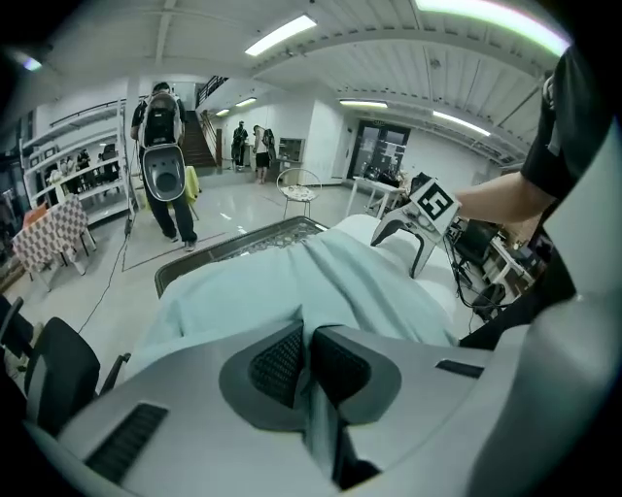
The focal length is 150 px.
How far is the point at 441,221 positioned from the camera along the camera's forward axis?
7.89 inches

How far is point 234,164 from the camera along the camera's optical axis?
4.269 meters

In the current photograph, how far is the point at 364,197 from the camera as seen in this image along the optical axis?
442.6 cm

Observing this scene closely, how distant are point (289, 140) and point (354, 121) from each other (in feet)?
8.751

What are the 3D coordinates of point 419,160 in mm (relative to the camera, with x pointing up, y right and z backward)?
(2869, 3637, -3635)

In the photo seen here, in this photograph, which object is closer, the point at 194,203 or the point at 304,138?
the point at 194,203

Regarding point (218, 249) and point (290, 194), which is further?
point (290, 194)

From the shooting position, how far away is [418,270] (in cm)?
26.2

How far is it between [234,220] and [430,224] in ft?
6.892

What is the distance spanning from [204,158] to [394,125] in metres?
6.719

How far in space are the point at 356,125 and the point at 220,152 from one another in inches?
195.14

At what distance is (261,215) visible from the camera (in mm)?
2159

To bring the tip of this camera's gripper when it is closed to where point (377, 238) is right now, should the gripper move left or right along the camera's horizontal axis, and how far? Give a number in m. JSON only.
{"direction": "right", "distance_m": 0.158}

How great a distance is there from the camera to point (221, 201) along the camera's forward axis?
7.823 ft

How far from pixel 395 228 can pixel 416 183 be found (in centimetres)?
280.0

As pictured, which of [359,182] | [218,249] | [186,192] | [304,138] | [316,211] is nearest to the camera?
[218,249]

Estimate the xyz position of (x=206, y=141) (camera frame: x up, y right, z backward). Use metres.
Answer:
(4.319, -4.023, -4.374)

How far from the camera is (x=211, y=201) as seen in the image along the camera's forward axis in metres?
2.333

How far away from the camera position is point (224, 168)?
4.351 m

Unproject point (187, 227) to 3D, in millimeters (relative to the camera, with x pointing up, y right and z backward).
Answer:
(206, -1167, -1184)

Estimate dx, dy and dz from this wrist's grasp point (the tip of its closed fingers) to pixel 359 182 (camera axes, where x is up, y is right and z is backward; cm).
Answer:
(101.3, 74.5, -184.8)

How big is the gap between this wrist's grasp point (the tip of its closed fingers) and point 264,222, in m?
2.007

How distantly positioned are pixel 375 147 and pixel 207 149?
631.8cm

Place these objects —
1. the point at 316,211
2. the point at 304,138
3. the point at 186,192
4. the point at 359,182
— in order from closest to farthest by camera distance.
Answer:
the point at 186,192 → the point at 359,182 → the point at 316,211 → the point at 304,138

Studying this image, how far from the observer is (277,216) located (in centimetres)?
218.6

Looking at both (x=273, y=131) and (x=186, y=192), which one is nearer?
(x=186, y=192)
